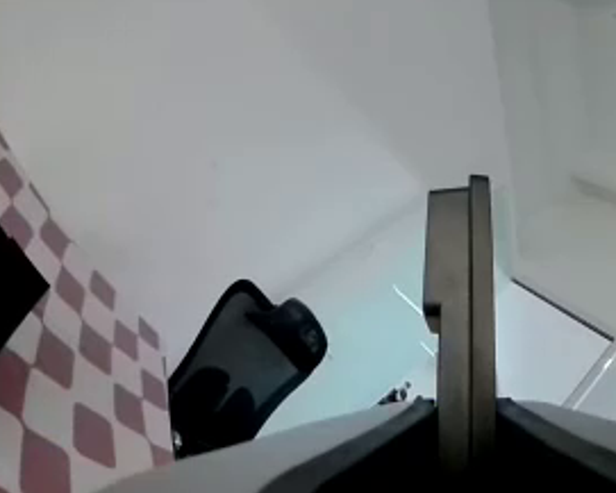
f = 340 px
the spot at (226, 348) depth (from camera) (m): 1.18
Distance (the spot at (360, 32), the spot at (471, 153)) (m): 0.85
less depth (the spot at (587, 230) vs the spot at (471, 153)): spot at (471, 153)
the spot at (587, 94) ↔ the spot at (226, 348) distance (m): 2.50
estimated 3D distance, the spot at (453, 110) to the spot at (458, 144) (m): 0.18
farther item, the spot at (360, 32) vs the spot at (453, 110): spot at (453, 110)
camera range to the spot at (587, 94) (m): 1.63
